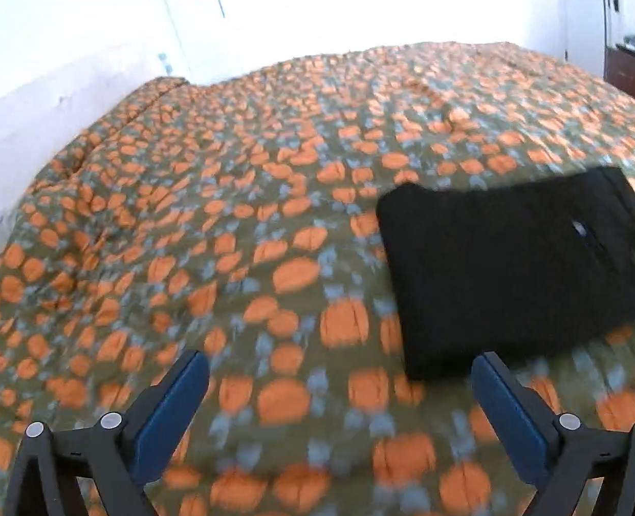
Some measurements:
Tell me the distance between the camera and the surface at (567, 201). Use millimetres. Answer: It's roughly 288 mm from the lens.
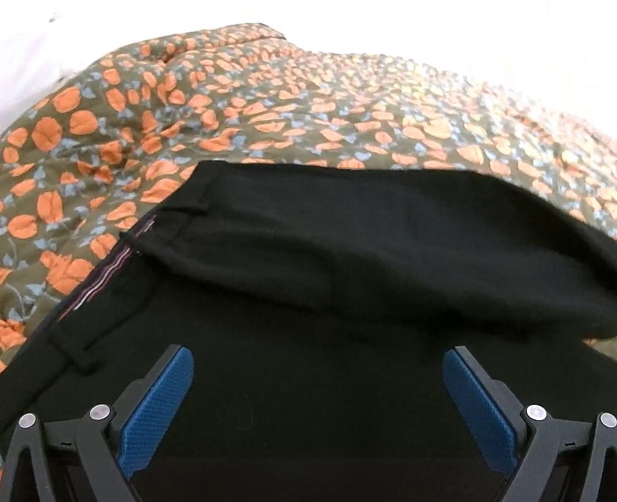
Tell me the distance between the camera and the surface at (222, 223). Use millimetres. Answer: It's roughly 229 mm from the lens.
